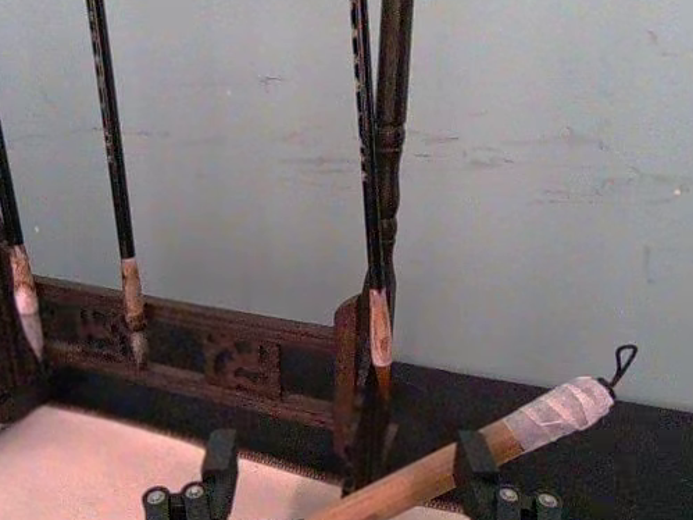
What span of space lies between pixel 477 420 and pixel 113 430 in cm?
24.9

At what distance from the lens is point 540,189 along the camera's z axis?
0.381 metres

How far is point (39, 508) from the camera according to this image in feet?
0.988

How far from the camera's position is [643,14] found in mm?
329

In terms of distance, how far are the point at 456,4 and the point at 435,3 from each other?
0.53 inches

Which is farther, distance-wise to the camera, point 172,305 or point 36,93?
point 36,93

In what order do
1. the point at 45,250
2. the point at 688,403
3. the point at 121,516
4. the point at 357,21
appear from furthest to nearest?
the point at 45,250, the point at 688,403, the point at 121,516, the point at 357,21

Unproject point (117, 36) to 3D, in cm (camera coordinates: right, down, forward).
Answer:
(-18.8, -18.3, 44.2)

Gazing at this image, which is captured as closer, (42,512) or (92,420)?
(42,512)

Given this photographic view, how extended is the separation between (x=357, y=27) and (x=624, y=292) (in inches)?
11.00

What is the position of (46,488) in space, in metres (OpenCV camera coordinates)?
(-0.180, 0.137, 0.314)

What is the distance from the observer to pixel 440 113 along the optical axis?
1.259 ft

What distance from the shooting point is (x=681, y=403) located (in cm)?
40.1

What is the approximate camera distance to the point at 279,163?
1.429 feet

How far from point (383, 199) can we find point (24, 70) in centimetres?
41.8

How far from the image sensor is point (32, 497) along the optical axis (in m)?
0.309

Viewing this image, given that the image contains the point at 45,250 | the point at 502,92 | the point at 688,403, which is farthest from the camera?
the point at 45,250

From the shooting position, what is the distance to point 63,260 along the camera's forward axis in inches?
21.60

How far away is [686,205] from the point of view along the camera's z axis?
35.7 centimetres

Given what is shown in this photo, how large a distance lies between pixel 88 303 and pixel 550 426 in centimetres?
26.5

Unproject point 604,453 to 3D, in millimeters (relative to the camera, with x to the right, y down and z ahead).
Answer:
(163, 122, 347)

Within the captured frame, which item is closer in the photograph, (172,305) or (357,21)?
(357,21)

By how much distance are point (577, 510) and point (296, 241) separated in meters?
0.275
